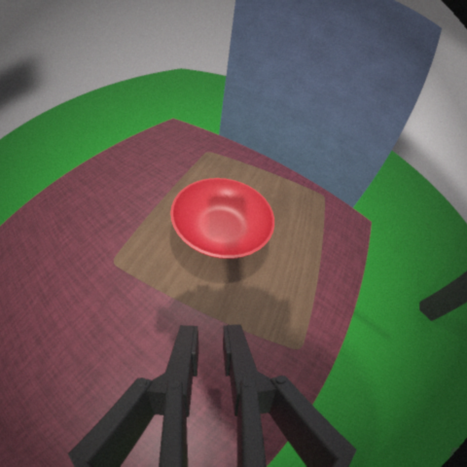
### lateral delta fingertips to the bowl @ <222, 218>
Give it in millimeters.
right 19 mm

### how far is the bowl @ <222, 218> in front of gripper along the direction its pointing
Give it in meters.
approximately 0.187 m

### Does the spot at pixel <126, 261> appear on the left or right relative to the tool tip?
left

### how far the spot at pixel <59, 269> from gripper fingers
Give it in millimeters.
approximately 239 mm

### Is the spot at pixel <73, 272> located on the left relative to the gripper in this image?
yes

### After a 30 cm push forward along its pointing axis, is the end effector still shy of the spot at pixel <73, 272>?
no

